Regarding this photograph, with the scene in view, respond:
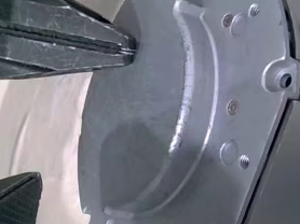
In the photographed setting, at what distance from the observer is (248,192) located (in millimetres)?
82

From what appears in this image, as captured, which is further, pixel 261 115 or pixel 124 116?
pixel 124 116

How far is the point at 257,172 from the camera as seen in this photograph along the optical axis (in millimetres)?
82

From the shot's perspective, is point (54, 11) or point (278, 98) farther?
point (54, 11)

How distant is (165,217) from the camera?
10.3 centimetres

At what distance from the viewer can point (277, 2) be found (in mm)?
86

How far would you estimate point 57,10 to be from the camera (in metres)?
0.12

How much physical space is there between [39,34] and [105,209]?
0.177ft

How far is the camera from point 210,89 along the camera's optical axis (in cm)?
9.8

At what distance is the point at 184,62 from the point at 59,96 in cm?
16.8

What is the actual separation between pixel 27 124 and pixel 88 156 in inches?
6.84

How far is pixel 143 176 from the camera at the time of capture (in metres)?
0.11

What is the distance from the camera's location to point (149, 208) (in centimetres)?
10.9

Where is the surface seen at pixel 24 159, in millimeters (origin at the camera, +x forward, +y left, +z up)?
(296, 88, -34)

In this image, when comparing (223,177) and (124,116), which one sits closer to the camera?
(223,177)

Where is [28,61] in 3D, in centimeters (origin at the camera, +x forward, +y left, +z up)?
(12.2, 3.4, 1.4)

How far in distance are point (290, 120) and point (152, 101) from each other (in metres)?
0.04

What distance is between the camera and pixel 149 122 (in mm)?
112

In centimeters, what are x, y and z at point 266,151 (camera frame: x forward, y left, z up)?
(8.2, -2.3, -0.8)
